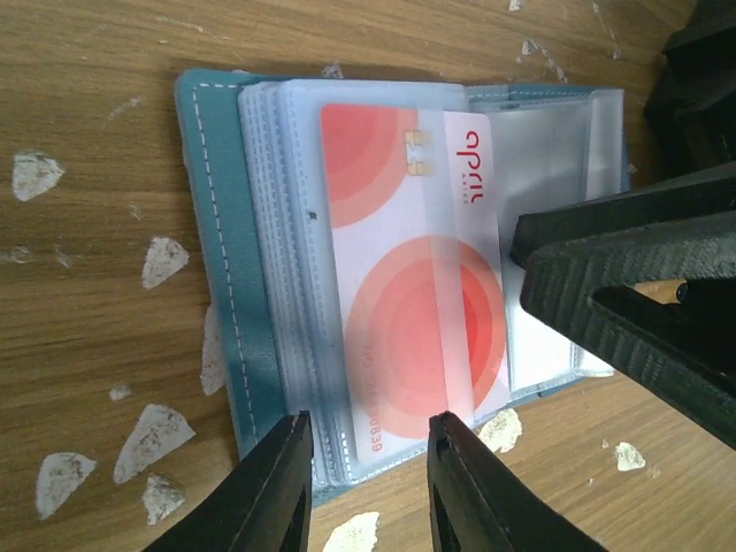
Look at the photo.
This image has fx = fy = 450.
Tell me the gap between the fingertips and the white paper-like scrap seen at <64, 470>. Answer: 6.1 cm
